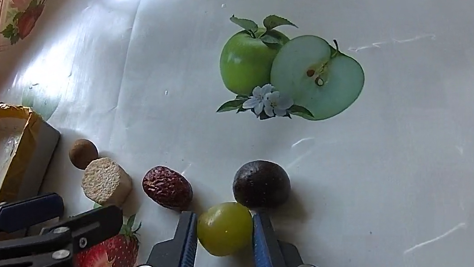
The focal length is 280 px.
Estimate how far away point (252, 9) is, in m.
0.183
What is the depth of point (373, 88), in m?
0.140
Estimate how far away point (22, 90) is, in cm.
26.7
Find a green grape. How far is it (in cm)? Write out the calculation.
Location: (224, 228)
Edges: (221, 203), (228, 255)
Size in pixels = √((228 - 221)² + (255 - 203)²) = 52 px
Physical size ≈ 2.4 cm
Distance from the camera = focal length × physical size / size in pixels = 280 × 2.4 / 52 = 12.9 cm
